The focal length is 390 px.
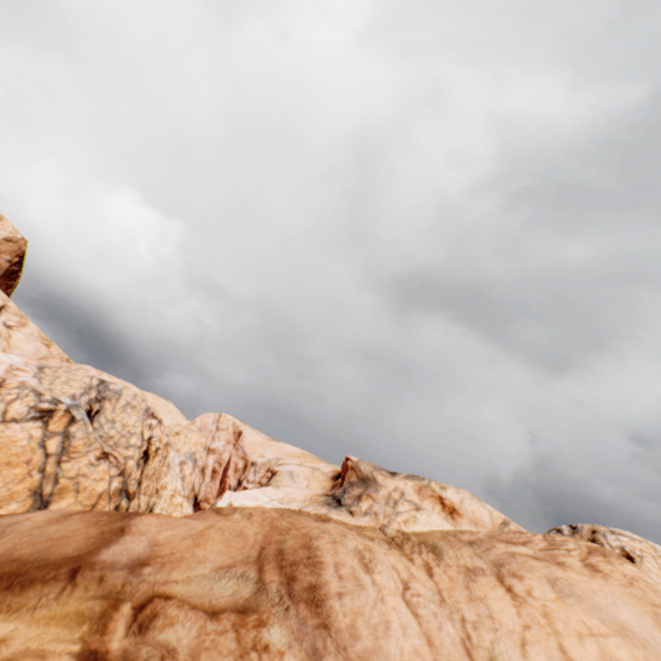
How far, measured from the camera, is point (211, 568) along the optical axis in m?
5.28

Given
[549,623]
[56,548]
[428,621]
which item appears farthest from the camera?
[549,623]

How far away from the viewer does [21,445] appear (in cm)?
2551

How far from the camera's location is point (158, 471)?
37706 mm

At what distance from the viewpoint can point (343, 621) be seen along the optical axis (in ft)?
15.8

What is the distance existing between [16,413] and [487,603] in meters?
31.5

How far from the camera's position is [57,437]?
27.4m

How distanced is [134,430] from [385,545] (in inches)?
1242

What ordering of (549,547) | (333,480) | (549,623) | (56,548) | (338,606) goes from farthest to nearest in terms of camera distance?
1. (333,480)
2. (549,547)
3. (549,623)
4. (338,606)
5. (56,548)

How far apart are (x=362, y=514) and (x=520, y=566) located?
87.9 feet

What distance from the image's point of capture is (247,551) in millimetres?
5820

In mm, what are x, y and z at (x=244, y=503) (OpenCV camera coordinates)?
(-7652, 15251, 33081)

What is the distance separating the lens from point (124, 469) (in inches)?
1237

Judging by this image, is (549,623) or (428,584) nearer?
(549,623)

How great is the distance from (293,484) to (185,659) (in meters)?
37.0

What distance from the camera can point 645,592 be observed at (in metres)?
7.58

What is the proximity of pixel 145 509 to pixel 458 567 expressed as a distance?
36446 millimetres

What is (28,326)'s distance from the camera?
107 ft

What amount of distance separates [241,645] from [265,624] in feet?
1.66

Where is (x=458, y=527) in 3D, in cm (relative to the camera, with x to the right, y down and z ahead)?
(1085, 1698, 3335)

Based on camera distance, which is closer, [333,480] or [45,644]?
[45,644]

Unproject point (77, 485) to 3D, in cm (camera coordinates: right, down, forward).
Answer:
(-1897, 1168, 2760)
